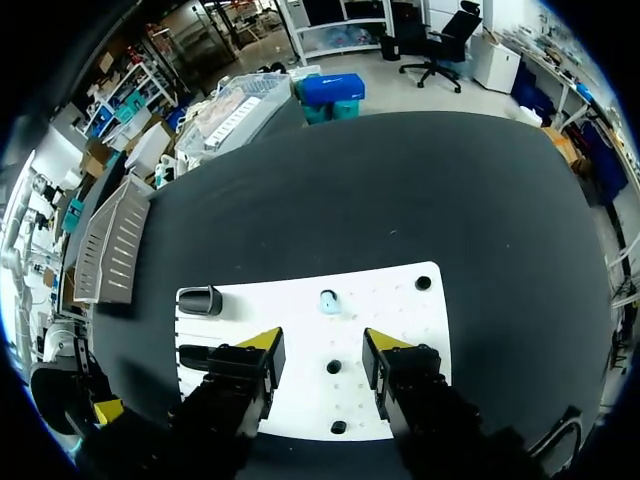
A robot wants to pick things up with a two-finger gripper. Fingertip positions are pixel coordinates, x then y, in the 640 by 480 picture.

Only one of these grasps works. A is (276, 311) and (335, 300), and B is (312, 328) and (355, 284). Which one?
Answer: B

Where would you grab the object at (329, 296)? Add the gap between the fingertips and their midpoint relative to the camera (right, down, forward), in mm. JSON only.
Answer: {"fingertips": [[315, 313], [353, 298]], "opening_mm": 34, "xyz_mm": [8, 46, 169]}

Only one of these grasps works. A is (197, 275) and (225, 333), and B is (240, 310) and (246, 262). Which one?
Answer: A

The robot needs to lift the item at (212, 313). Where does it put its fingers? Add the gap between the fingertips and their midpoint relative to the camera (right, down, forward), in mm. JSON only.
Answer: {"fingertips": [[206, 326], [209, 280]], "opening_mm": 51, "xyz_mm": [-126, 56, 198]}

